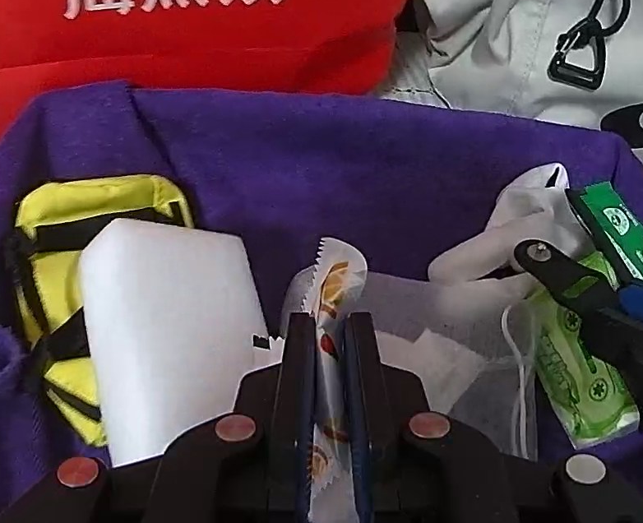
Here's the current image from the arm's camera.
Operator: What's the camera depth reading for the spot at (443,134)? (Unit: mm)
Robot: 245
Operator: Between the spot at (626,351) and the spot at (384,411), which is nearer the lens?
Robot: spot at (384,411)
Operator: Estimate the camera's range to the spot at (599,145). (Unit: mm)
Robot: 262
Operator: From this vantage point, how far off is the spot at (596,330)? (Unit: mm)
Robot: 160
